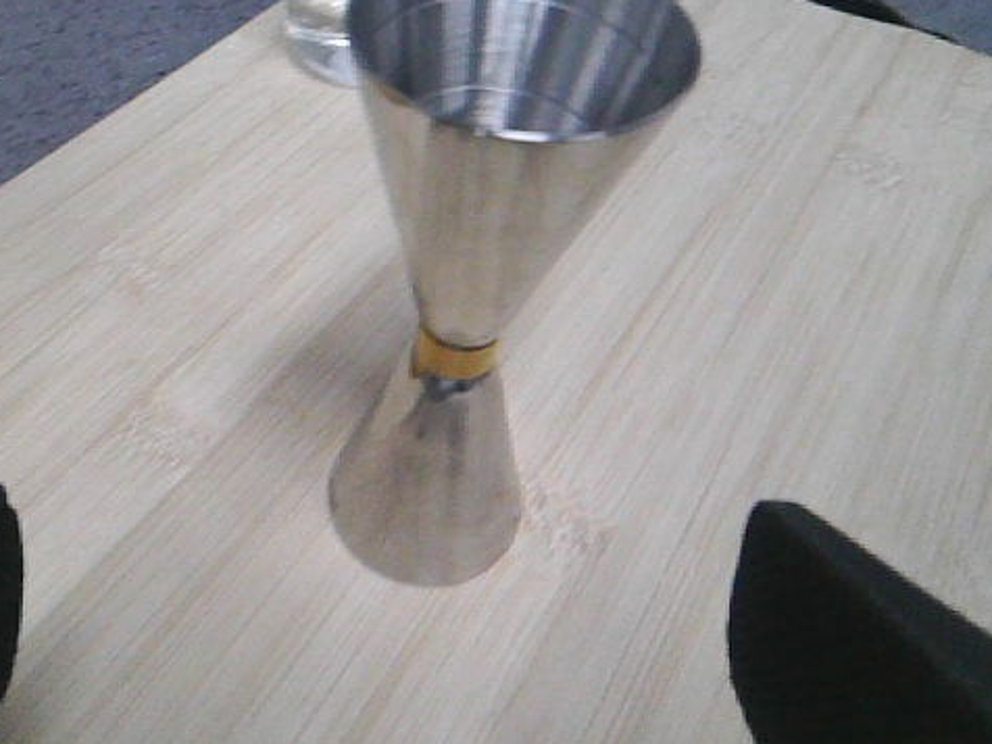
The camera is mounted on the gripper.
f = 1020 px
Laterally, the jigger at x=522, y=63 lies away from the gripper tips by 1 inch right.
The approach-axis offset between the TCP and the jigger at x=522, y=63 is 3 inches.
